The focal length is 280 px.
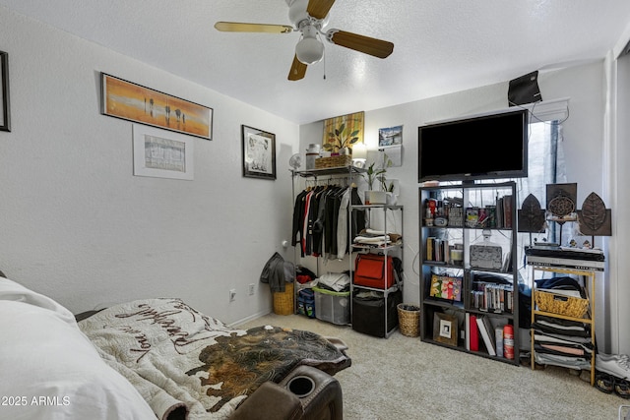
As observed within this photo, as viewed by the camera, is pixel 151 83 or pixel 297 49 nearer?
pixel 297 49

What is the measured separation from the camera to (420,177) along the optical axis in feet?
9.18

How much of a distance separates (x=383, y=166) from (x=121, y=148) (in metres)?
2.53

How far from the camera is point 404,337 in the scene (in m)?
2.86

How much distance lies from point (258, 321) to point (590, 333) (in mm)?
2934

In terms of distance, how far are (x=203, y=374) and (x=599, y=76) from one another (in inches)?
137

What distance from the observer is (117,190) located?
86.4 inches

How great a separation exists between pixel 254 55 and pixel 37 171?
1.68 m

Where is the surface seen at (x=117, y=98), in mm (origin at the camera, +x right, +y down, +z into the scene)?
(-1515, -854, 2182)

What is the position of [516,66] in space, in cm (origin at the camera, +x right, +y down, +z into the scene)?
(170, -121, 240)

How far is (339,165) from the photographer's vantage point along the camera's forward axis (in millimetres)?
3146

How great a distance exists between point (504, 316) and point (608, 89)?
1952 mm

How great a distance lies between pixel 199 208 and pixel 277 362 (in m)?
1.97

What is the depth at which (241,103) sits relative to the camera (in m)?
3.19

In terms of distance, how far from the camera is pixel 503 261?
2.53 meters

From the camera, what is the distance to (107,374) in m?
0.60

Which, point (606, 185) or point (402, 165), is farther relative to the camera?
point (402, 165)

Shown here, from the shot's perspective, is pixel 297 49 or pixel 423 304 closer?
pixel 297 49

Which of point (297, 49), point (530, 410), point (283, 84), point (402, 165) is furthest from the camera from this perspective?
point (402, 165)

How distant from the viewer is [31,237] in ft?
5.88

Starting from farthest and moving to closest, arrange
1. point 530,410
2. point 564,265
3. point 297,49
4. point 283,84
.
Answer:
point 283,84 > point 564,265 > point 530,410 > point 297,49

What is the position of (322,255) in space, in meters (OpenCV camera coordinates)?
(0.09, 0.53, 3.32)

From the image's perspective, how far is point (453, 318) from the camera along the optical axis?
2.68m
